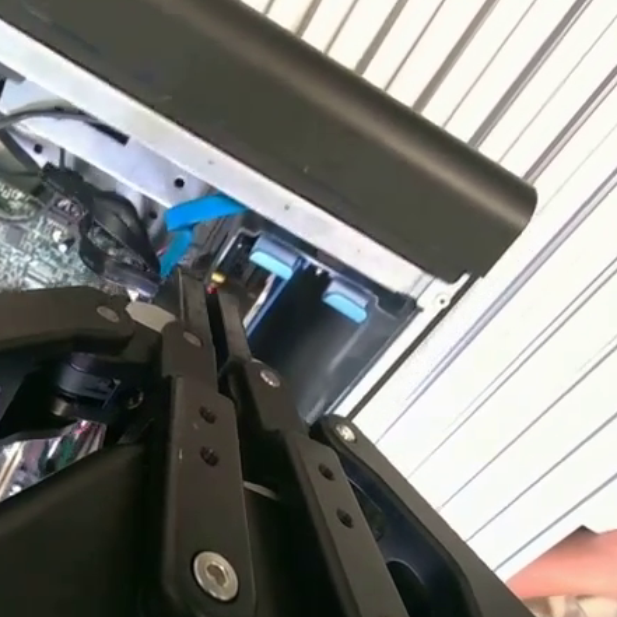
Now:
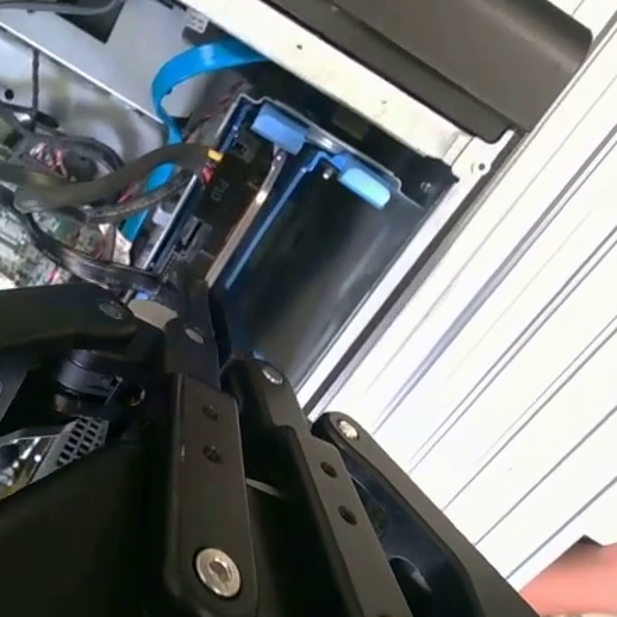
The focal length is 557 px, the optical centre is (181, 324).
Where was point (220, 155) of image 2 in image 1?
[222, 278]
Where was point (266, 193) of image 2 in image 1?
[264, 298]
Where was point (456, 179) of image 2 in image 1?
[421, 309]
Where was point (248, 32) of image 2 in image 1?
[242, 194]
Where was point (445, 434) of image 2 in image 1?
[441, 449]
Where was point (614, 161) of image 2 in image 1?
[607, 213]
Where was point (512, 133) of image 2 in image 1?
[468, 276]
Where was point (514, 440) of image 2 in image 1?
[505, 455]
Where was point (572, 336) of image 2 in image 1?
[562, 367]
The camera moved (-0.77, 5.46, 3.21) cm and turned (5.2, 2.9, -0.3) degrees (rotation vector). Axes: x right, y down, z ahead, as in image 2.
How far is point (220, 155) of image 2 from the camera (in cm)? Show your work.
Same point in image 1: (222, 278)
Lens distortion: small
With the camera's turn undone = (222, 278) rotated by (-5.2, -2.9, 0.3) degrees = (194, 329)
Shift in y = 329 - 155 = 174 px
Pixels from centre = 329 - 324 = 5 px
Depth = (focal length * move down - pixels from centre * move ahead) / shift = (557 * 5.46 - 5 * 3.21) / 174 = (3041.22 - 16.05) / 174 = 3025.17 / 174 = 17.4 cm
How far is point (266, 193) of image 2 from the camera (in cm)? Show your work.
Same point in image 1: (264, 298)
Lens distortion: small
With the camera's turn undone = (264, 298) rotated by (-5.2, -2.9, 0.3) degrees = (235, 349)
Shift in y = 349 - 193 = 156 px
Pixels from centre = 349 - 324 = 25 px
Depth = (focal length * move down - pixels from centre * move ahead) / shift = (557 * 5.46 - 25 * 3.21) / 156 = (3041.22 - 80.25) / 156 = 2960.97 / 156 = 19.0 cm
